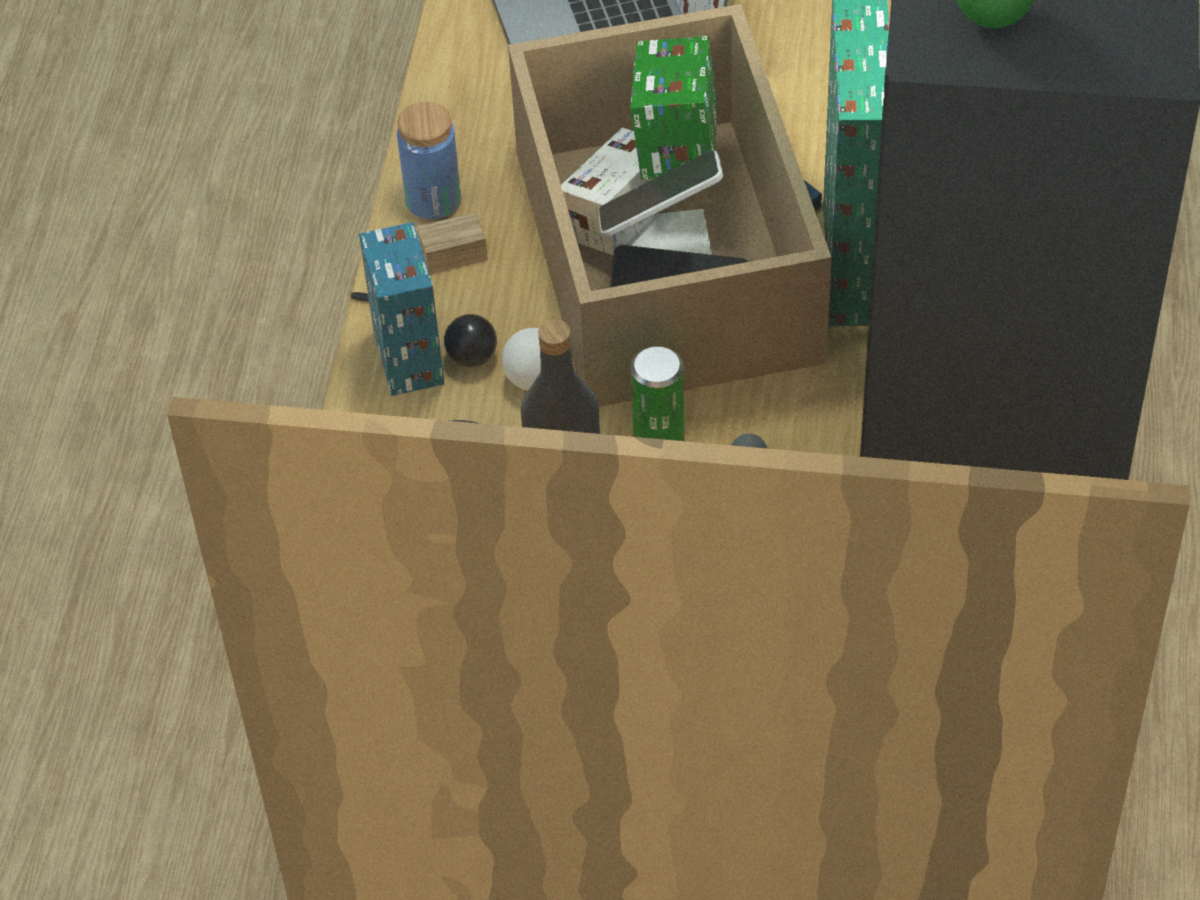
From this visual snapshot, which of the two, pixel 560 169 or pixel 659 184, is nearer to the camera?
pixel 659 184

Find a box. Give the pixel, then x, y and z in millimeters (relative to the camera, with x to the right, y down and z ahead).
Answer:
[672, 103], at (76, -362, 2957)

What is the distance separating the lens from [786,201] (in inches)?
117.20

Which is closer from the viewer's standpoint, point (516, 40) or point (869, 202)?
point (869, 202)

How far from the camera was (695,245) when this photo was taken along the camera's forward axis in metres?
3.072

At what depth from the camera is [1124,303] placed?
2534 millimetres

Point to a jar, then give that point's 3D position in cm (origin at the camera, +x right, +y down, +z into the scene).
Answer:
(428, 160), at (-18.6, -31.3, 306.5)

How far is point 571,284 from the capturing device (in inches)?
113.77

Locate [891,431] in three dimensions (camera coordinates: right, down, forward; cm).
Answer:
(28.0, -1.8, 272.1)

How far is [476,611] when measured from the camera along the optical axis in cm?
258.2

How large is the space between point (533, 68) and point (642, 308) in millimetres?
368

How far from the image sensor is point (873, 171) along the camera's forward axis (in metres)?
2.841

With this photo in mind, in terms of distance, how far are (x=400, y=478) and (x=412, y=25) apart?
2.086 m

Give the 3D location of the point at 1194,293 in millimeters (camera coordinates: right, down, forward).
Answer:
(843, -222, 4016)

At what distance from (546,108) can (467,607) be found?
76.8 centimetres

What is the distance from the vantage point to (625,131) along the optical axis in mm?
3095

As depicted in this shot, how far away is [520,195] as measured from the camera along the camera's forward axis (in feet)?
10.385

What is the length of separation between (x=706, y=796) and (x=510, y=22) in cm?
101.7

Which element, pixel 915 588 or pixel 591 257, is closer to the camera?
pixel 915 588
